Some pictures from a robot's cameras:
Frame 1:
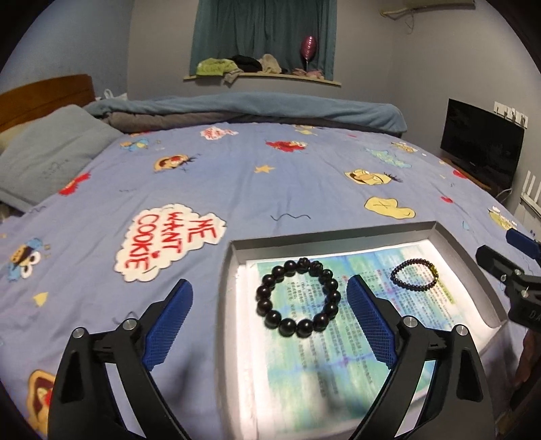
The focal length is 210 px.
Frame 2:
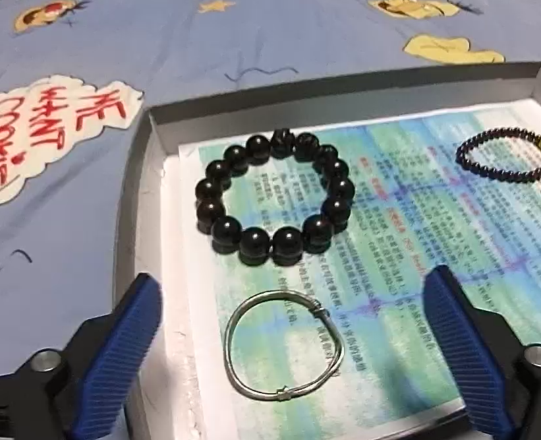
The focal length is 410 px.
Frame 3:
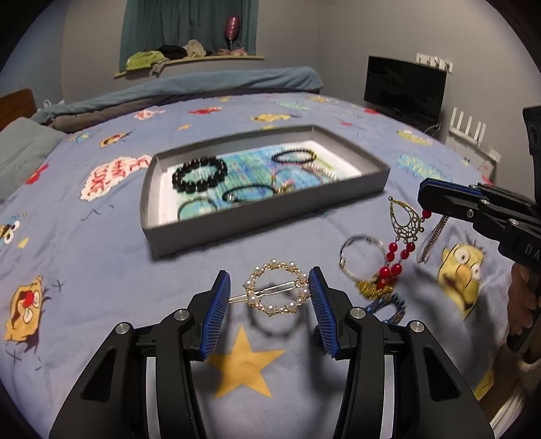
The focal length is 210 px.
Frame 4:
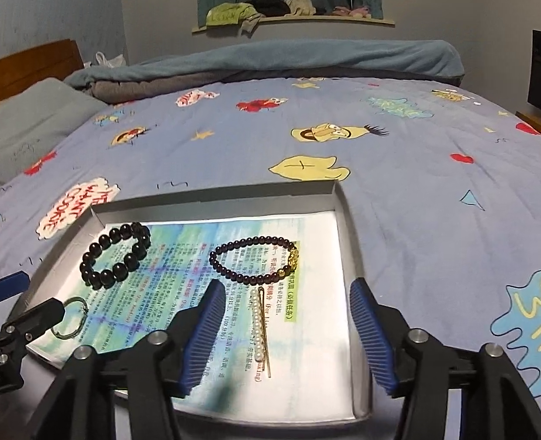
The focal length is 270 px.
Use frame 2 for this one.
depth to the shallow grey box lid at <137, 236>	175 millimeters.
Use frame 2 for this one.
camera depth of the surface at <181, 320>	167 millimeters.
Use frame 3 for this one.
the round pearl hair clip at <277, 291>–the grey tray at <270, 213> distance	76 millimeters.
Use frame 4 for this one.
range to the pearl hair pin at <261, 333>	165 millimeters.
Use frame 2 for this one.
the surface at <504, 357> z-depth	72 millimeters.
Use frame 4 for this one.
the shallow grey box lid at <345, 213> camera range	202 millimeters.
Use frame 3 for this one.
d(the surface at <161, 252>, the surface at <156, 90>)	1076 millimeters.
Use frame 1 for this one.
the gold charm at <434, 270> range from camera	204 millimeters.
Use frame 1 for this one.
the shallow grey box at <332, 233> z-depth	226 millimeters.
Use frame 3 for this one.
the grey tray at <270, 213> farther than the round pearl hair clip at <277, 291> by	48 millimeters.
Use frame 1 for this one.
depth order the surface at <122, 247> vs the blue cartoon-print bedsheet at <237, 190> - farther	The blue cartoon-print bedsheet at <237, 190>.
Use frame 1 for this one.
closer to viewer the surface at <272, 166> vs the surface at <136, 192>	The surface at <136, 192>.
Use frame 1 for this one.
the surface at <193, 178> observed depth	411 millimeters.
